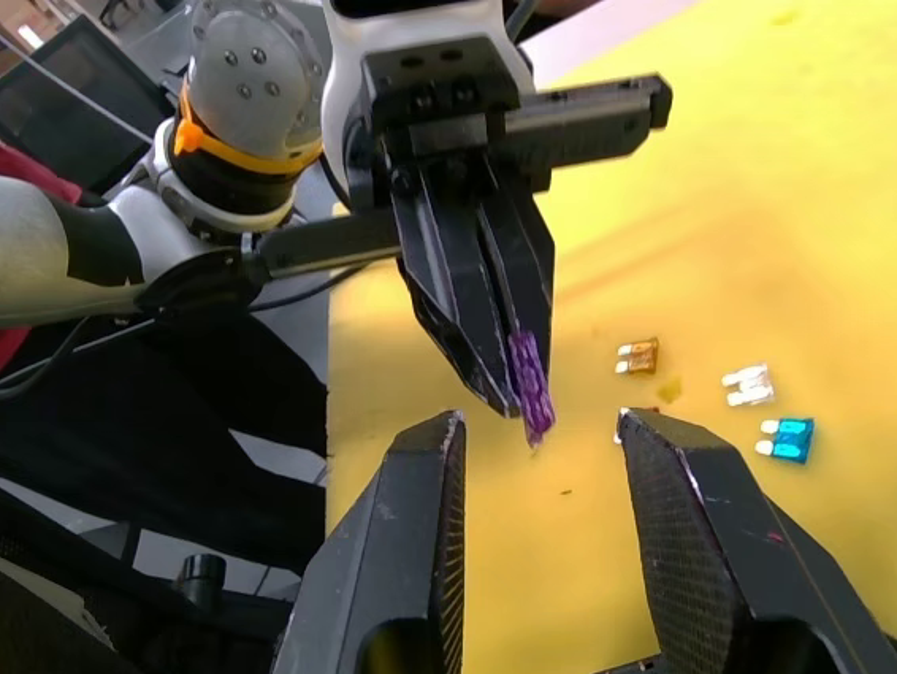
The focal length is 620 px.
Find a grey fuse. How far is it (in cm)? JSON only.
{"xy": [748, 382], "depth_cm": 25.4}
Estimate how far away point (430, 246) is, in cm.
14.7
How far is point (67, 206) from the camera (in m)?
0.281
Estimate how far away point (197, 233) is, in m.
0.304
